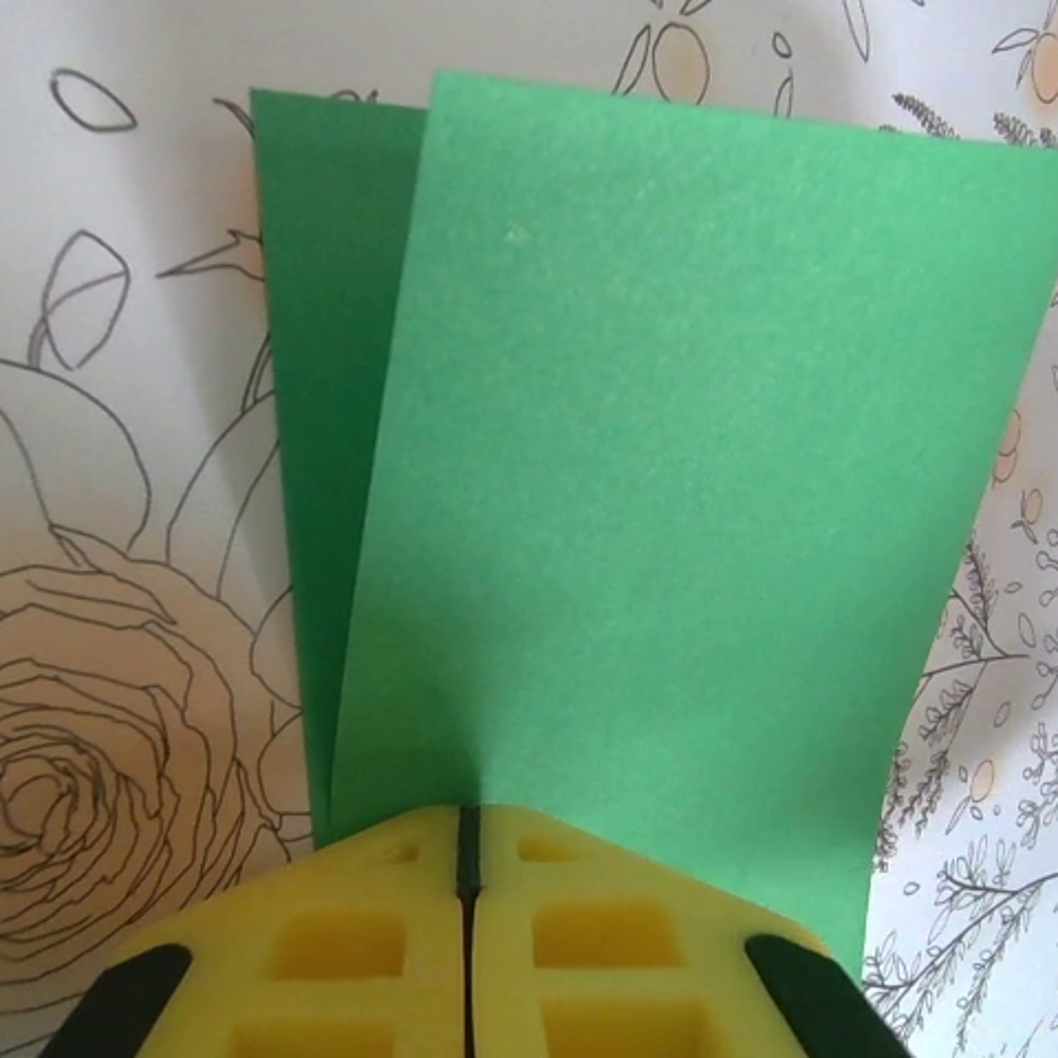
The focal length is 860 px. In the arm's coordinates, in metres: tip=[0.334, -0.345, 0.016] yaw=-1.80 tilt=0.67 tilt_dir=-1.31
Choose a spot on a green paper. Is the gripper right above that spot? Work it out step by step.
Green paper: at (710, 353)
Spot straight below the gripper: (458, 838)
Offset right in the picture: about 0.019 m
Offset up in the picture: about 0.053 m
Picture right, in the arm's axes = (cos(yaw), sin(yaw)) = (cos(-1.80), sin(-1.80)) = (-0.227, -0.974)
Picture up, in the arm's axes = (-sin(yaw), cos(yaw)) = (0.974, -0.227)
Move = offset right * picture right + offset up * picture up = 0.019 * (-0.227, -0.974) + 0.053 * (0.974, -0.227) = (0.047, -0.031) m
Target = tip + move = (0.334, -0.345) + (0.047, -0.031) = (0.381, -0.376) m
Length of the move = sqrt(0.047^2 + (-0.031)^2) = 0.056 m
Lined up (within 0.02 m)? 0.056 >= 0.02, so no
